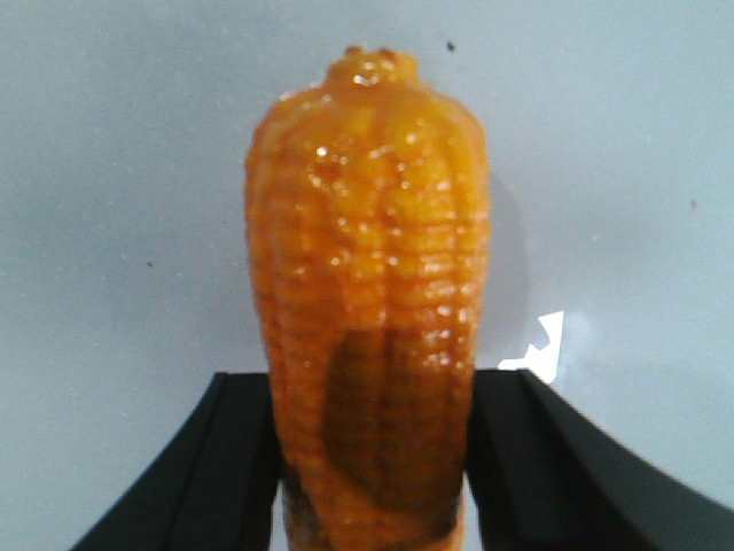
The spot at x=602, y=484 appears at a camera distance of 74 mm.
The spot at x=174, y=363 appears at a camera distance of 151 mm.
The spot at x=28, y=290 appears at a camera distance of 148 mm.
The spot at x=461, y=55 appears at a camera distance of 128 mm.
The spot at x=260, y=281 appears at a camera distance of 90 mm.
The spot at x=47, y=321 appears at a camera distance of 150 mm.
